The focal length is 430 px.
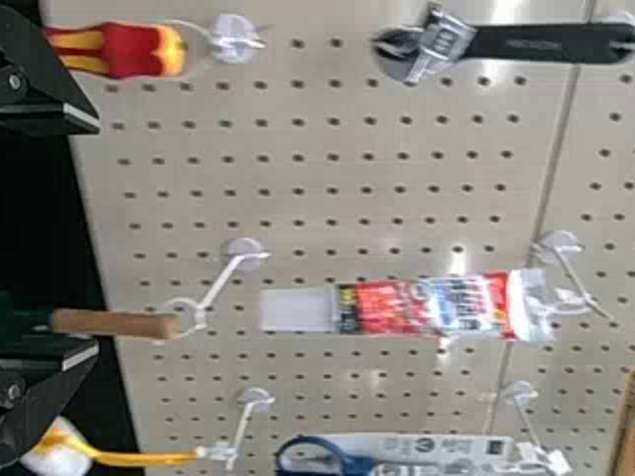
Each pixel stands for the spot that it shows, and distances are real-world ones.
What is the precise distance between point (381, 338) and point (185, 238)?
218mm

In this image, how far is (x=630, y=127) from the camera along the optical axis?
37.2 cm

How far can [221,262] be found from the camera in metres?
0.39

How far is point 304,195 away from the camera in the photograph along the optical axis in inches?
14.67

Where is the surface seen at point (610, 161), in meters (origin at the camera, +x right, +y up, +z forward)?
(0.248, 0.065, 0.383)

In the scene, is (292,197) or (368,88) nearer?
(368,88)

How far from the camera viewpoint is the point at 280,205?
0.38 metres

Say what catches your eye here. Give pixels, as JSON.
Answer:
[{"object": "black-handled adjustable wrench", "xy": [497, 46]}]

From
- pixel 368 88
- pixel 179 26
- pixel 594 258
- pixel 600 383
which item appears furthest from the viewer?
pixel 600 383

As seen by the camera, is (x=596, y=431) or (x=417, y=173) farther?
(x=596, y=431)

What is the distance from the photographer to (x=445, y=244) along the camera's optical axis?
402 mm

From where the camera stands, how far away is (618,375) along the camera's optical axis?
482 mm

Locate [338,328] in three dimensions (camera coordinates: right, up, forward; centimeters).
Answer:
(1.4, -6.3, 30.3)

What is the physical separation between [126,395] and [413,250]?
353 mm

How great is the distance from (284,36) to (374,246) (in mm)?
193

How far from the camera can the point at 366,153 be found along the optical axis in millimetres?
363

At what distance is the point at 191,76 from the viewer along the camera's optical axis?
1.071ft

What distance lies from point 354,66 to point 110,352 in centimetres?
37.4
